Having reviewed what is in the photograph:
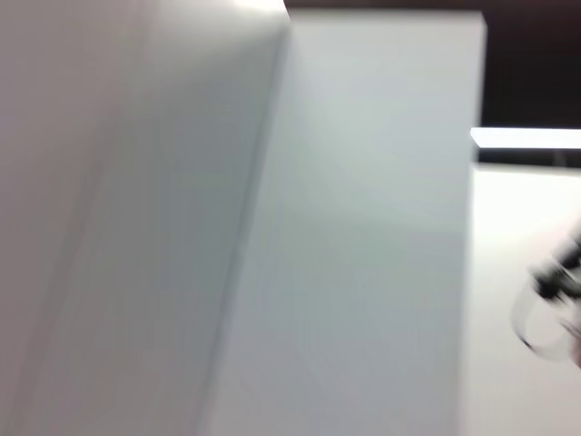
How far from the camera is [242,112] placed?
85.3 cm

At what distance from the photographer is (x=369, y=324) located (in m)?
0.747

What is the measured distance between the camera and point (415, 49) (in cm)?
87.9

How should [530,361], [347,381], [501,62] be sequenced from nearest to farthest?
[347,381], [530,361], [501,62]

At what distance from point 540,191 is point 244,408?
0.984 metres

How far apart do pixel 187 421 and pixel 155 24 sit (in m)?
0.510

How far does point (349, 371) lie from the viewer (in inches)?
28.84

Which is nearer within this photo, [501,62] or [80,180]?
[80,180]

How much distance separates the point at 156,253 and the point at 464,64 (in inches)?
20.90

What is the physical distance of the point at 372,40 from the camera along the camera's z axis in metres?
0.917

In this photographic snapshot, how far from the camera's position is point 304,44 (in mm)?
967

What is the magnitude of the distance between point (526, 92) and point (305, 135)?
194.7cm

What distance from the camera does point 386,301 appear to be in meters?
0.749

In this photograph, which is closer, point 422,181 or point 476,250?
point 422,181

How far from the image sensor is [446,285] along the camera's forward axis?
0.727 m

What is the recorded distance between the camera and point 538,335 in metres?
1.252

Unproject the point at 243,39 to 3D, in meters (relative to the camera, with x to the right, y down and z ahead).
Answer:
(-0.062, -0.276, 0.846)

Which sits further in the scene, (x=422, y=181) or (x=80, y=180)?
(x=422, y=181)

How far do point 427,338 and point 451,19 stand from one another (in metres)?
0.499

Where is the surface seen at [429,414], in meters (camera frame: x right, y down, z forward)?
(0.176, 0.236, 0.677)

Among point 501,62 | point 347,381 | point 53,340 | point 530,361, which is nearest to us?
point 53,340

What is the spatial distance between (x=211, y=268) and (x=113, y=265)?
0.634ft

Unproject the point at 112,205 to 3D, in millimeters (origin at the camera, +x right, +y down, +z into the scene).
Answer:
(-189, -16, 610)
